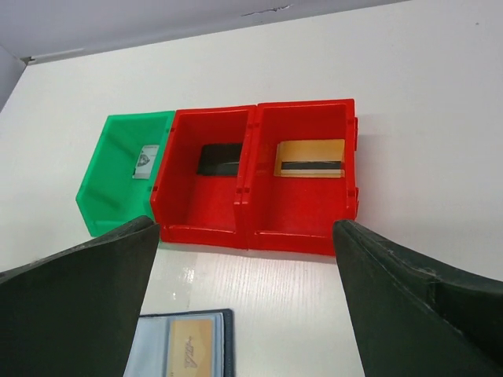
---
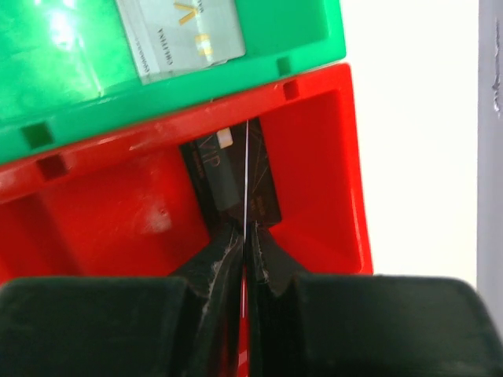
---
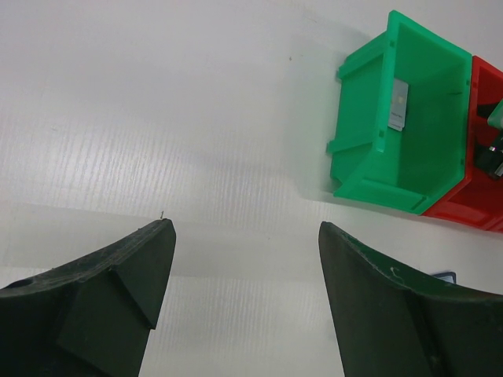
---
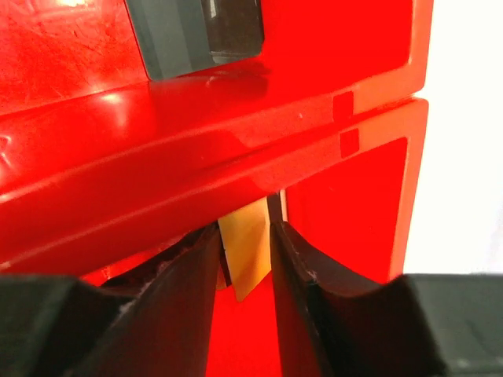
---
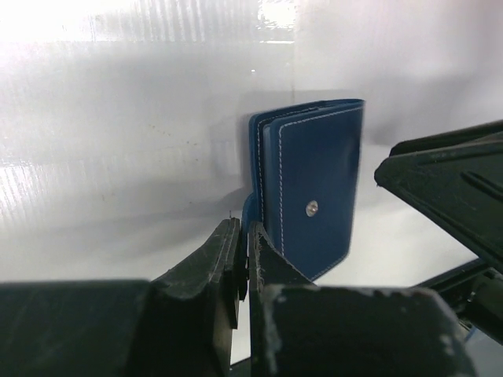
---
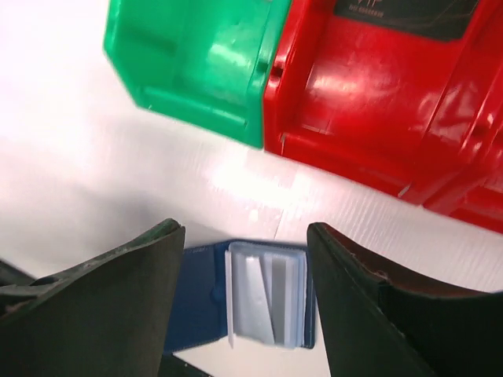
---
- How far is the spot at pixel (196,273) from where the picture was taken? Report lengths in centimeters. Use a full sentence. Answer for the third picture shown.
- The spot at pixel (196,273) has a depth from the camera of 28.3 centimetres.
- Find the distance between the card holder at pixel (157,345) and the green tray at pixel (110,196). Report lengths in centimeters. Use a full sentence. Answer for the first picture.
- The 3D distance between the card holder at pixel (157,345) and the green tray at pixel (110,196) comes to 21.9 centimetres.
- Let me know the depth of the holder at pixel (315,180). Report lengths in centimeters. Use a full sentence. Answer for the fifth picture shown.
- The distance from the camera to the holder at pixel (315,180) is 16.7 centimetres.
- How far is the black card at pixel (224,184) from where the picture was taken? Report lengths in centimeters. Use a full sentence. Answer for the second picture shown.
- The depth of the black card at pixel (224,184) is 19.7 centimetres.
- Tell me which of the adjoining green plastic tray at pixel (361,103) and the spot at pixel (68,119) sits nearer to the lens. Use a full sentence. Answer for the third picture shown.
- Looking at the adjoining green plastic tray at pixel (361,103) and the spot at pixel (68,119), the camera sits closer to the spot at pixel (68,119).
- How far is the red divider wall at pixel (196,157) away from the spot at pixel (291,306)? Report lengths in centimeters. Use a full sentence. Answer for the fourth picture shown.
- The direct distance between the red divider wall at pixel (196,157) and the spot at pixel (291,306) works out to 5.0 centimetres.
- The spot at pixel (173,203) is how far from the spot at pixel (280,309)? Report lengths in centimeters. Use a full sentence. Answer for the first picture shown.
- Measured point to point, the spot at pixel (280,309) and the spot at pixel (173,203) are 18.7 centimetres apart.
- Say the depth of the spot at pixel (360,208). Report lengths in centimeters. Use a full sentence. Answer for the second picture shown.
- Seen from the camera, the spot at pixel (360,208) lies at a depth of 15.7 centimetres.
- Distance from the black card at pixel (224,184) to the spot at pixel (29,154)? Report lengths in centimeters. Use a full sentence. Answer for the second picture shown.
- The direct distance between the spot at pixel (29,154) and the black card at pixel (224,184) works out to 12.1 centimetres.
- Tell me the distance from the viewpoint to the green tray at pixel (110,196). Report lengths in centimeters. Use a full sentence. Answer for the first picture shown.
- The camera sees the green tray at pixel (110,196) at a depth of 45.3 centimetres.
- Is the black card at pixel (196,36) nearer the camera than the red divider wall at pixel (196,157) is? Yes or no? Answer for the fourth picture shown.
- No
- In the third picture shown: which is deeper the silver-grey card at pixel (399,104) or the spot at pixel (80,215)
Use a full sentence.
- Comparing the spot at pixel (80,215) and the silver-grey card at pixel (399,104), the more distant object is the silver-grey card at pixel (399,104).
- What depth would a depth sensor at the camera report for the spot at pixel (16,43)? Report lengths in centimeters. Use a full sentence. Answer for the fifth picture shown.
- The depth of the spot at pixel (16,43) is 12.2 centimetres.
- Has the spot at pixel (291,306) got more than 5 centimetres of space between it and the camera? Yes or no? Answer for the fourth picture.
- Yes
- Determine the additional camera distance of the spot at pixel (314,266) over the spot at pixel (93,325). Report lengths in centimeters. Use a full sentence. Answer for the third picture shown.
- From the camera, the spot at pixel (314,266) is more distant than the spot at pixel (93,325) by 25.4 centimetres.
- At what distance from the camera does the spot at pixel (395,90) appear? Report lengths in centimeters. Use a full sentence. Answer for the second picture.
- Relative to the camera, the spot at pixel (395,90) sits at a depth of 26.2 centimetres.
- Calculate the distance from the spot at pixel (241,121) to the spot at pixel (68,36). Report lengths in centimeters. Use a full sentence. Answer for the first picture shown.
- The straight-line distance between the spot at pixel (241,121) and the spot at pixel (68,36) is 57.1 centimetres.
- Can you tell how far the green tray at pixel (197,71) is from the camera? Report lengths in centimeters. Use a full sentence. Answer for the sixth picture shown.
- The camera is separated from the green tray at pixel (197,71) by 26.5 centimetres.
